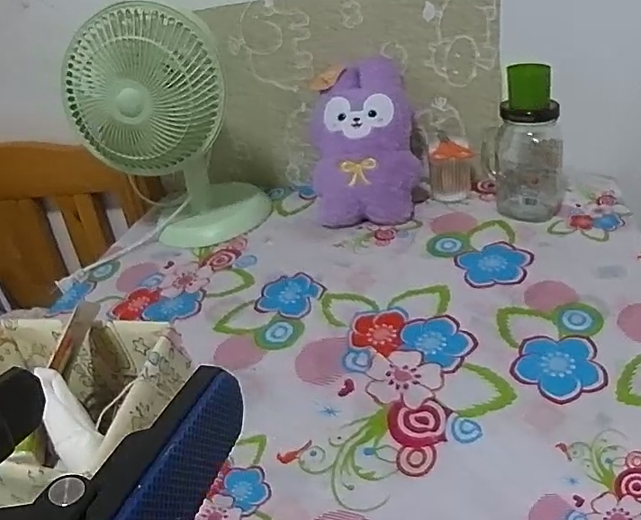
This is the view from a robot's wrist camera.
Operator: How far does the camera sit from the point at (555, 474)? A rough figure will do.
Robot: 33 centimeters.
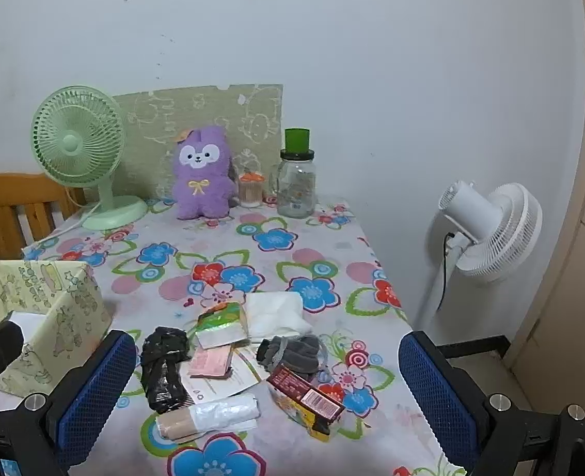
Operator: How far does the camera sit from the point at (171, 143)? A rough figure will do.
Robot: 73 centimeters.
